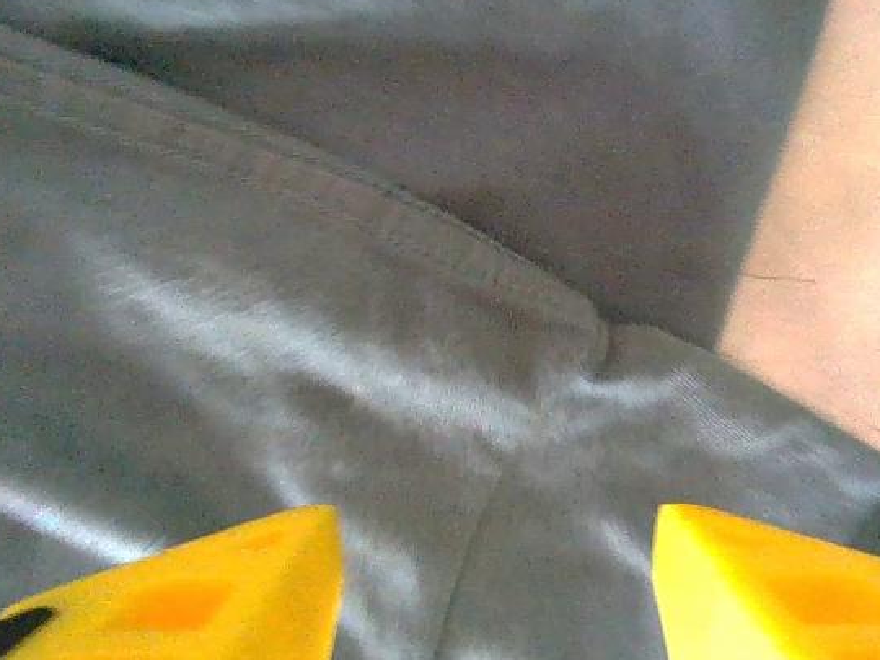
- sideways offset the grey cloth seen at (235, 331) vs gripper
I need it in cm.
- About 5.1 centimeters to the left.
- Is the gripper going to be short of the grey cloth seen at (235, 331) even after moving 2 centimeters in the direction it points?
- Yep
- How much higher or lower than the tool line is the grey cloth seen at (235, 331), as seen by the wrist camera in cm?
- Approximately 1.2 centimeters up.
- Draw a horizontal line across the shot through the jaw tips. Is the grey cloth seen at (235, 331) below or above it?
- In the shot, the grey cloth seen at (235, 331) is above the jaw tips.
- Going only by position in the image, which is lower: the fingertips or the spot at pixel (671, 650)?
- The spot at pixel (671, 650) is lower in the image.
